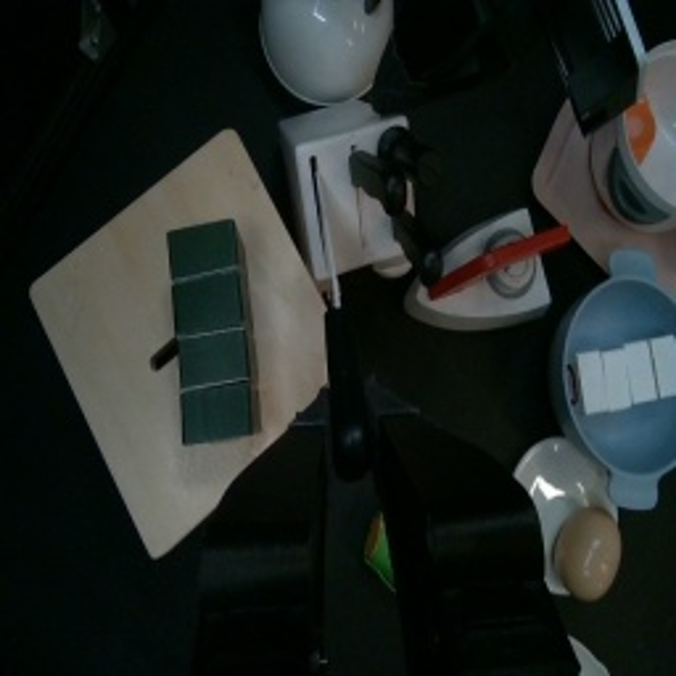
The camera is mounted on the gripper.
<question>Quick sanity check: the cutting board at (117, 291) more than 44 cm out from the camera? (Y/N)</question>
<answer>N</answer>
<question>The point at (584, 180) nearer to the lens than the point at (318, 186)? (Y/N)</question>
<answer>N</answer>
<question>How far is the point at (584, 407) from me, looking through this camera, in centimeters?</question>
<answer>31.6 cm</answer>
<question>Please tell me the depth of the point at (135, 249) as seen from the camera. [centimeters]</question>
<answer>25.1 cm</answer>
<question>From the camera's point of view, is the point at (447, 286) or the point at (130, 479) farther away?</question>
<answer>the point at (447, 286)</answer>
